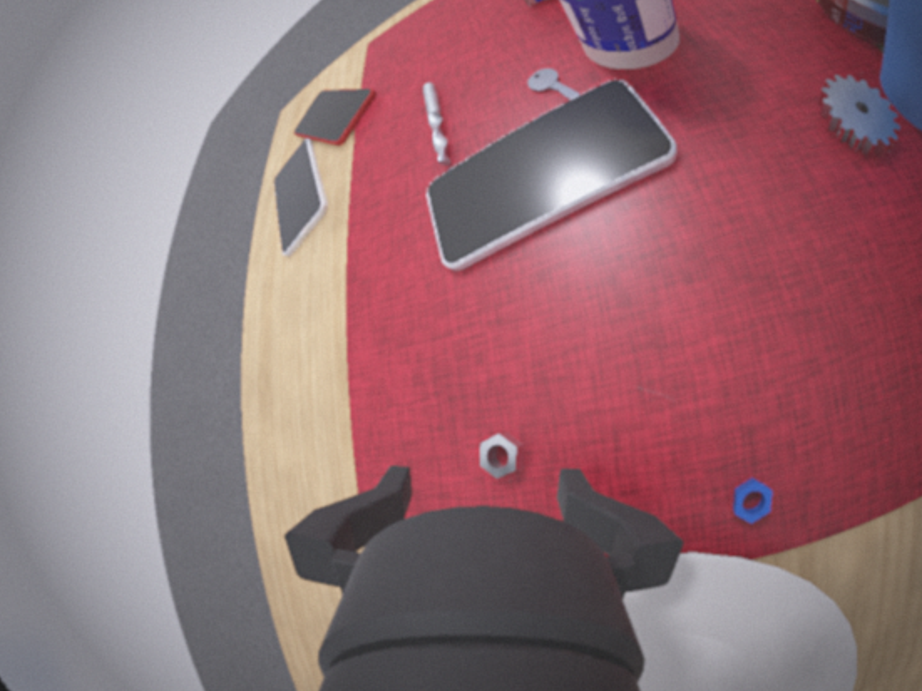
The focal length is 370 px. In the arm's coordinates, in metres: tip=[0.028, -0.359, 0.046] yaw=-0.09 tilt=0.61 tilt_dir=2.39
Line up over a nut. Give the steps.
Nut: at (492, 460)
Where the gripper would land, going straight down: (515, 474)
Offset right in the picture ~ -0.010 m
Offset up in the picture ~ 0.007 m
Picture right, in the arm's axes = (cos(yaw), sin(yaw)) = (cos(-0.09), sin(-0.09)) = (0.996, -0.090)
Picture up, in the arm's axes = (-sin(yaw), cos(yaw)) = (0.090, 0.996)
Move = offset right * picture right + offset up * picture up = -0.010 * (0.996, -0.090) + 0.007 * (0.090, 0.996) = (-0.009, 0.008) m
Target = tip + move = (0.028, -0.359) + (-0.009, 0.008) = (0.019, -0.351) m
Length of the move = sqrt((-0.009)**2 + 0.008**2) = 0.012 m
Already lined up (within 0.02 m)? 0.012 < 0.02, so yes
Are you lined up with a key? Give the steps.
Key: at (549, 82)
Where the gripper would land, going straight down: (515, 474)
Offset right in the picture ~ 0.030 m
Offset up in the picture ~ 0.238 m
Picture right, in the arm's axes = (cos(yaw), sin(yaw)) = (cos(-0.09), sin(-0.09)) = (0.996, -0.090)
Picture up, in the arm's axes = (-sin(yaw), cos(yaw)) = (0.090, 0.996)
Move = offset right * picture right + offset up * picture up = 0.030 * (0.996, -0.090) + 0.238 * (0.090, 0.996) = (0.051, 0.234) m
Target = tip + move = (0.028, -0.359) + (0.051, 0.234) = (0.079, -0.125) m
Length of the move = sqrt(0.051**2 + 0.234**2) = 0.239 m
Lined up (within 0.02 m)? 0.239 >= 0.02, so no
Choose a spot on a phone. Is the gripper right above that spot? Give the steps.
Phone: at (546, 171)
Where the gripper would land, going straight down: (515, 474)
Offset right in the picture ~ 0.024 m
Offset up in the picture ~ 0.160 m
Picture right, in the arm's axes = (cos(yaw), sin(yaw)) = (cos(-0.09), sin(-0.09)) = (0.996, -0.090)
Picture up, in the arm's axes = (-sin(yaw), cos(yaw)) = (0.090, 0.996)
Move = offset right * picture right + offset up * picture up = 0.024 * (0.996, -0.090) + 0.160 * (0.090, 0.996) = (0.038, 0.157) m
Target = tip + move = (0.028, -0.359) + (0.038, 0.157) = (0.066, -0.202) m
Length of the move = sqrt(0.038**2 + 0.157**2) = 0.162 m
Lined up (within 0.02 m)? 0.162 >= 0.02, so no
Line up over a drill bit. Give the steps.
Drill bit: at (435, 122)
Where the gripper would land, going straight down: (515, 474)
Offset right in the picture ~ -0.059 m
Offset up in the picture ~ 0.235 m
Picture right, in the arm's axes = (cos(yaw), sin(yaw)) = (cos(-0.09), sin(-0.09)) = (0.996, -0.090)
Picture up, in the arm's axes = (-sin(yaw), cos(yaw)) = (0.090, 0.996)
Move = offset right * picture right + offset up * picture up = -0.059 * (0.996, -0.090) + 0.235 * (0.090, 0.996) = (-0.038, 0.239) m
Target = tip + move = (0.028, -0.359) + (-0.038, 0.239) = (-0.010, -0.120) m
Length of the move = sqrt((-0.038)**2 + 0.239**2) = 0.242 m
Already lined up (within 0.02 m)? 0.242 >= 0.02, so no
